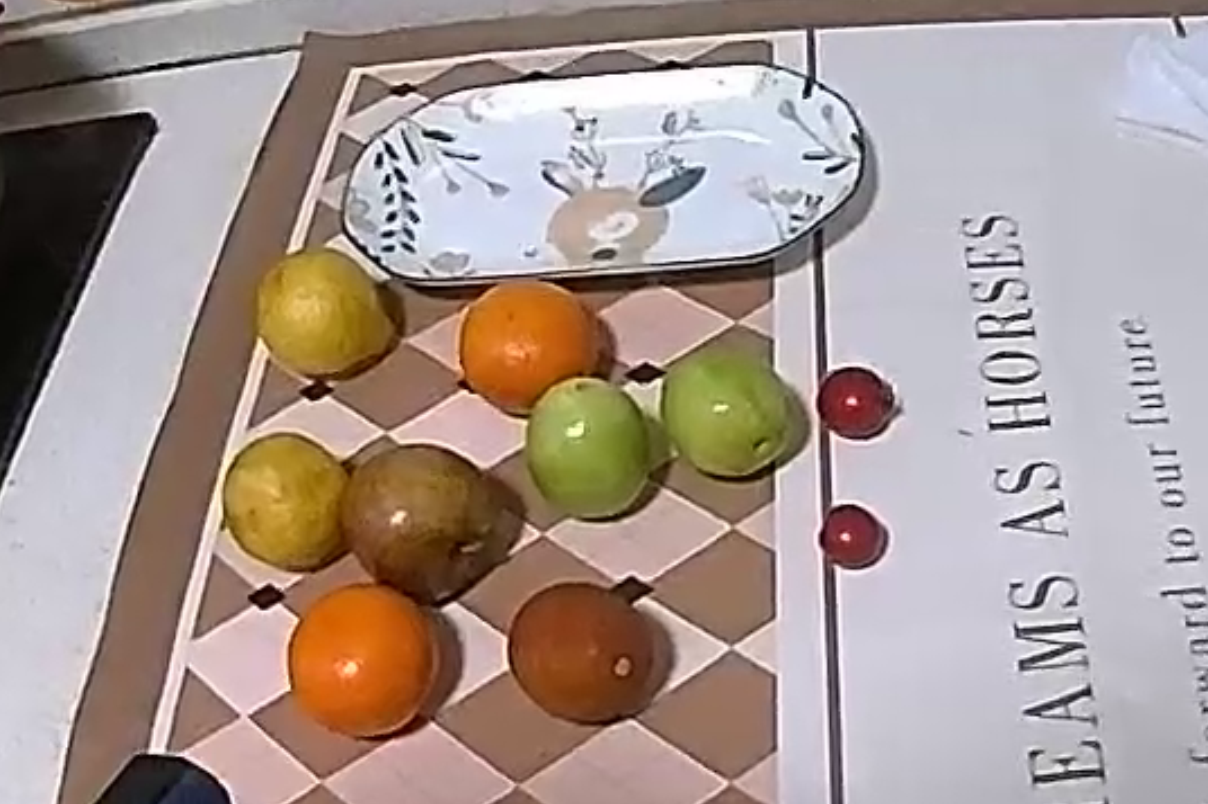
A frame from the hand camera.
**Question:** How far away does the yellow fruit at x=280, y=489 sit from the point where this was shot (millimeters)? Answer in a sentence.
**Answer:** The camera sees the yellow fruit at x=280, y=489 at a depth of 571 mm.

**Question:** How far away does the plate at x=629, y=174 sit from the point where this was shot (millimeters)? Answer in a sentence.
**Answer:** The camera sees the plate at x=629, y=174 at a depth of 750 mm.

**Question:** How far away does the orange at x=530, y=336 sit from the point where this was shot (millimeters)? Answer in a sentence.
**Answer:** The camera sees the orange at x=530, y=336 at a depth of 634 mm.

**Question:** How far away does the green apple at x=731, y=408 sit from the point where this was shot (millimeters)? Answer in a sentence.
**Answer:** The camera sees the green apple at x=731, y=408 at a depth of 597 mm.

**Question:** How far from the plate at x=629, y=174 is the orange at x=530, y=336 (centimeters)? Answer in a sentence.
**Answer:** The orange at x=530, y=336 and the plate at x=629, y=174 are 15.1 cm apart.

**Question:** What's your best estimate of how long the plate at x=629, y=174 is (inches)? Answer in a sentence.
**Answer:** Based on the photo, the length of the plate at x=629, y=174 is estimated at 11.2 in.

